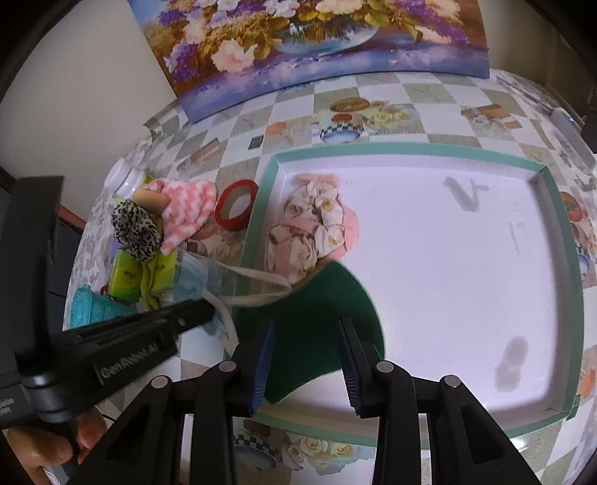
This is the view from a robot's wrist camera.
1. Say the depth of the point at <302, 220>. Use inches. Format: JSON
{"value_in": 7.0}
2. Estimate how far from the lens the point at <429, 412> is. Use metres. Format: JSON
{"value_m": 0.060}
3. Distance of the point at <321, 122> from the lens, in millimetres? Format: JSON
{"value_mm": 248}
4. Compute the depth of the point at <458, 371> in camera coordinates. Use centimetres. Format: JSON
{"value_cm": 12.4}
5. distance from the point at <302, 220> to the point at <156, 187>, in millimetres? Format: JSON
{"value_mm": 222}
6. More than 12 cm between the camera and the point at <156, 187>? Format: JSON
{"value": true}
